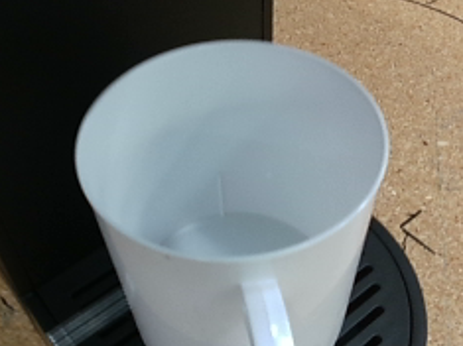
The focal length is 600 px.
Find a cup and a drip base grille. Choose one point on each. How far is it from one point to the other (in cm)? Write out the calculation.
Cup: at (237, 168), depth ~ 19.8 cm
Drip base grille: at (389, 315), depth ~ 19.6 cm
Gap across the image ~ 6.8 cm
Depth gap = 19.8 - 19.6 = 0.2 cm
Distance = sqrt(gap across the image**2 + depth gap**2) = sqrt(6.8**2 + 0.2**2) = 6.8 cm
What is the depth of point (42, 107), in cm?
17.1
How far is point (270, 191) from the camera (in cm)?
20.2
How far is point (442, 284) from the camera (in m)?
0.24
